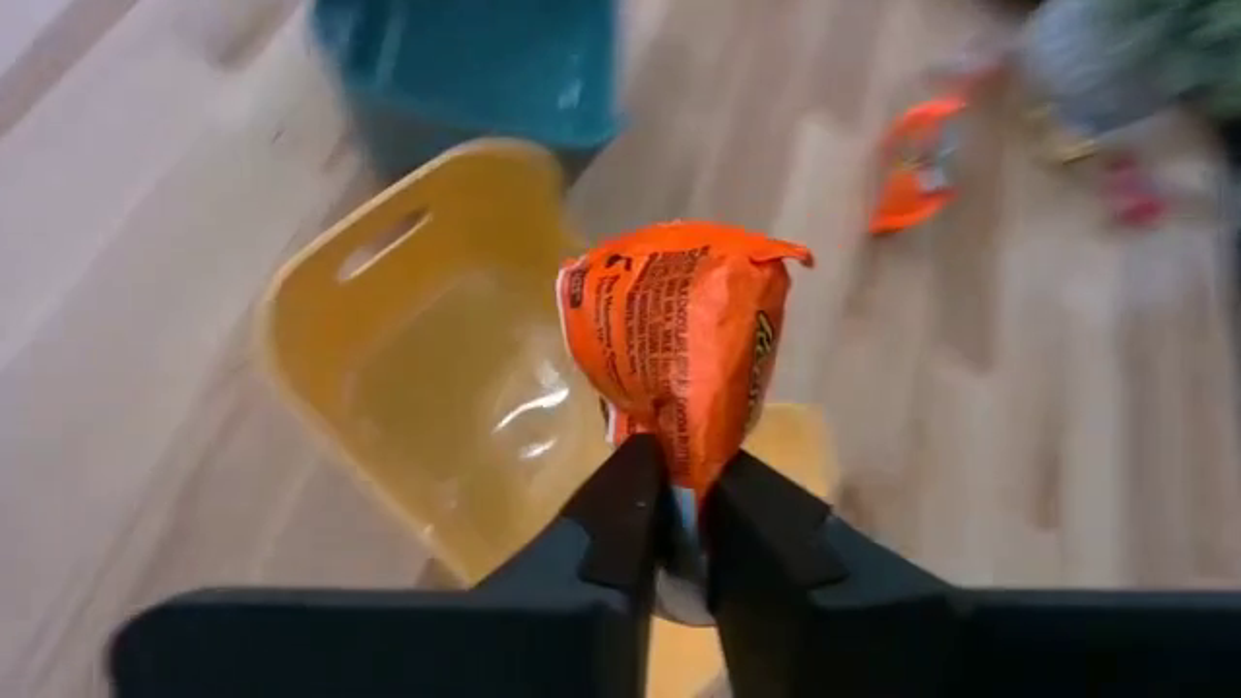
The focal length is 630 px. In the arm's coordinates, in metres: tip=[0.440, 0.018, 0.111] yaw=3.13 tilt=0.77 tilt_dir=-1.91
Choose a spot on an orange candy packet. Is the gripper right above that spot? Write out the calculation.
Orange candy packet: pixel (677, 348)
Where the gripper would land: (682, 463)
Offset right in the picture ≈ -0.010 m
Offset up in the picture ≈ 0.012 m
Picture right, in the arm's axes = (cos(yaw), sin(yaw)) = (cos(3.13), sin(3.13)) = (-1.000, 0.012)
Picture up, in the arm's axes = (-sin(yaw), cos(yaw)) = (-0.012, -1.000)
Move = offset right * picture right + offset up * picture up = -0.010 * (-1.000, 0.012) + 0.012 * (-0.012, -1.000) = (0.010, -0.012) m
New position = tip + move = (0.440, 0.018) + (0.010, -0.012) = (0.450, 0.006) m
Length of the move = sqrt(0.010^2 + (-0.012)^2) = 0.016 m
Lined up (within 0.02 m)? 0.016 < 0.02, so yes
